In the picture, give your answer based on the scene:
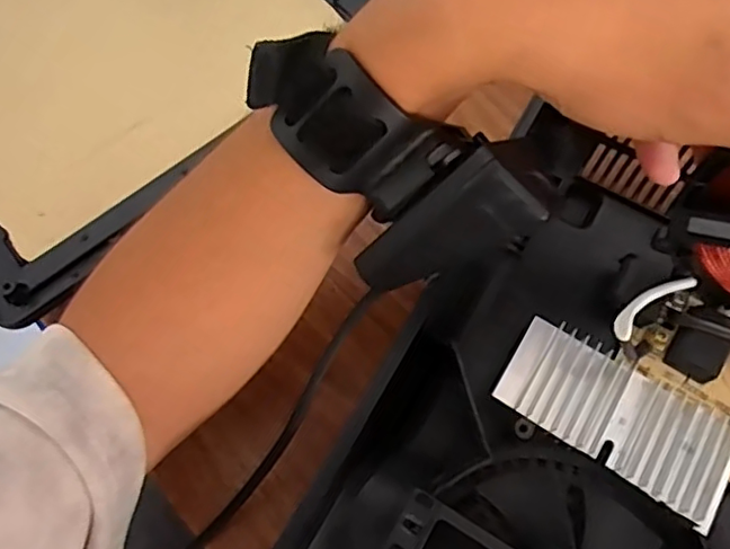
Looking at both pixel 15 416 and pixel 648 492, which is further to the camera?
pixel 648 492

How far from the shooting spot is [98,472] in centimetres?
22.9

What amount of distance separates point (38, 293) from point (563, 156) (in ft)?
0.912

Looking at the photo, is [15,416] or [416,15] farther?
[15,416]

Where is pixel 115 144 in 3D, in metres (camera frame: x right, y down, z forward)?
(-0.140, -0.072, 0.342)

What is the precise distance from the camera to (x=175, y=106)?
35.8 cm

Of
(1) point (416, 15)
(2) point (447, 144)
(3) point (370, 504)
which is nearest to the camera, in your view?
(1) point (416, 15)

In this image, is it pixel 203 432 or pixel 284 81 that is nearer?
pixel 284 81

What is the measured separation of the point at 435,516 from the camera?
0.275 meters

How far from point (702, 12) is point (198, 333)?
0.623 feet

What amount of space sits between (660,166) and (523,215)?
0.279 ft

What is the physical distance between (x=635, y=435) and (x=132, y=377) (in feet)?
0.703

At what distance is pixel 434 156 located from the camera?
20.6 centimetres

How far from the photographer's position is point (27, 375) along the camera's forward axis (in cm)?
23.7

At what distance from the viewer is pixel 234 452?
1.068 feet

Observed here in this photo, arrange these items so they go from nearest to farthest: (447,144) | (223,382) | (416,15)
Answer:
(416,15) → (447,144) → (223,382)

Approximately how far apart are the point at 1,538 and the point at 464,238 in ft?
0.586

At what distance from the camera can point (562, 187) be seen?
1.136 ft

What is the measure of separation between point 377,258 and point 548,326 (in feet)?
0.389

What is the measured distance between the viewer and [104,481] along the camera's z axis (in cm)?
23.2

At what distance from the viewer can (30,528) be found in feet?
0.694

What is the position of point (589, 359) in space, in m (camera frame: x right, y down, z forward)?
(0.099, 0.037, 0.298)

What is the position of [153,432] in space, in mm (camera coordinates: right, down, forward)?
(-89, 65, 263)
